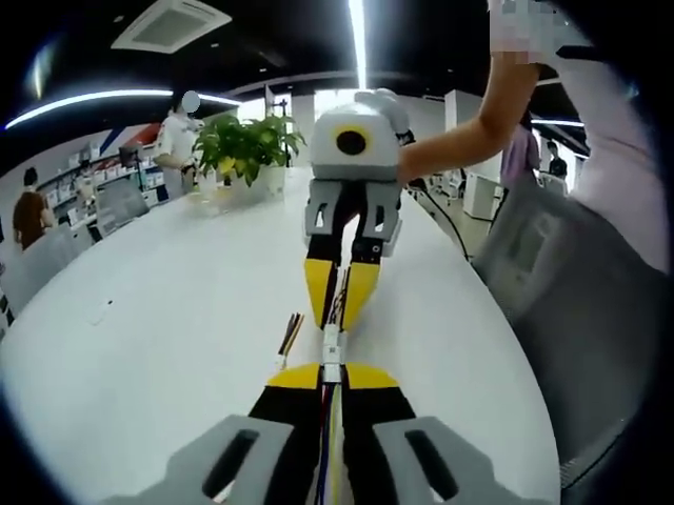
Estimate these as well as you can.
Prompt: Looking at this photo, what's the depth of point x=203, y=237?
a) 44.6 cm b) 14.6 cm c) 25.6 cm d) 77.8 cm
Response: a) 44.6 cm

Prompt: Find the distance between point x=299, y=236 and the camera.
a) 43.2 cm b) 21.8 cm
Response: a) 43.2 cm

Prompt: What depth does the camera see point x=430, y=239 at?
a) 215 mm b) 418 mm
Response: b) 418 mm

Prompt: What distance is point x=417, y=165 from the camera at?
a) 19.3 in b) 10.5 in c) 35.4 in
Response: b) 10.5 in

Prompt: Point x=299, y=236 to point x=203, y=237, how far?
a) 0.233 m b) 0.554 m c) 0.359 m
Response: a) 0.233 m

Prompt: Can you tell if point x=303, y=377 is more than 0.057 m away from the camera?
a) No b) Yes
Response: b) Yes

